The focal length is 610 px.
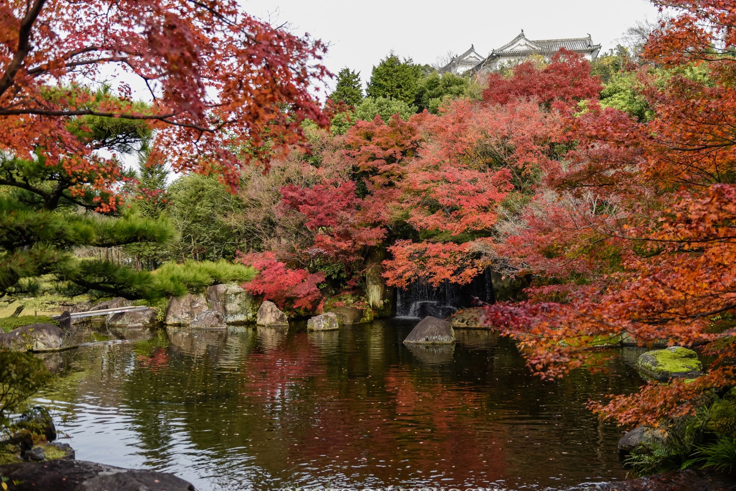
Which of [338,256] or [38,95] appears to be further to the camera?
[338,256]

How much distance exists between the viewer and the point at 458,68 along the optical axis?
1755 inches

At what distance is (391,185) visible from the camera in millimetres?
24432

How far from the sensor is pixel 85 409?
10.2m

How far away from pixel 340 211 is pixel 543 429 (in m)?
14.5

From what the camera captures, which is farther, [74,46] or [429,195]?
[429,195]

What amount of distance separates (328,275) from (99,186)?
1829 cm

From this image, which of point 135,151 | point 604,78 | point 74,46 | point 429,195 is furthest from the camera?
point 604,78

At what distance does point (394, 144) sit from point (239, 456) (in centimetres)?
1663

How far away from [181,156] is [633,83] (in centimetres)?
1748

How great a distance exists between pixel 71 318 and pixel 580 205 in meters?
16.8

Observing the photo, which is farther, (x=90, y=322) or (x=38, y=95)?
(x=90, y=322)

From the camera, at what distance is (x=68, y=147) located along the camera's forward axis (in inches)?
245

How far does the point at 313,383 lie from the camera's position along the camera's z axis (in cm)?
1220

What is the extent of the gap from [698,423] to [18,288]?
25.7 feet

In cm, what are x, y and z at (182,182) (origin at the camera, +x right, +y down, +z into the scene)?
(-861, -293, 2850)

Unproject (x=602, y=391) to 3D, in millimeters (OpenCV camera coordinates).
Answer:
(4199, 2613, 10724)

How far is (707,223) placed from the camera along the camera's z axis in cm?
399

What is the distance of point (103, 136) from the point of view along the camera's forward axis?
7.26m

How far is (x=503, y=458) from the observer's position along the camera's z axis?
7.71 meters

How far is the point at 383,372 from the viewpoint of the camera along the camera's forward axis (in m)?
13.2

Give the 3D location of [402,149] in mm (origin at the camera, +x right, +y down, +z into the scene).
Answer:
(1329, -3648, 22900)

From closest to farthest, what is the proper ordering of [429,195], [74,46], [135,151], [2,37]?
[2,37] → [74,46] → [135,151] → [429,195]
